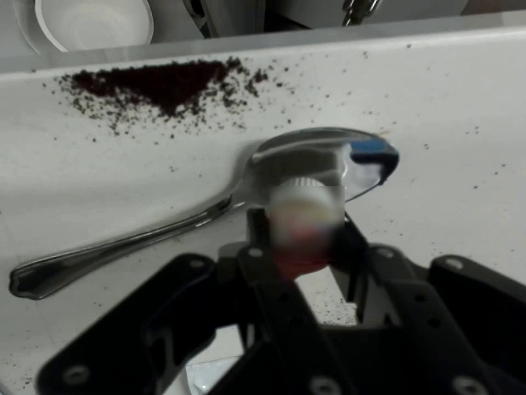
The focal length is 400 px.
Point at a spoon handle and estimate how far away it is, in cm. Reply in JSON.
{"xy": [45, 275], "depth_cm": 20.5}
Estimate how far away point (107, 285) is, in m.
0.21
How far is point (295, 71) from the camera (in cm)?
16.6
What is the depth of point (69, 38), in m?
0.56
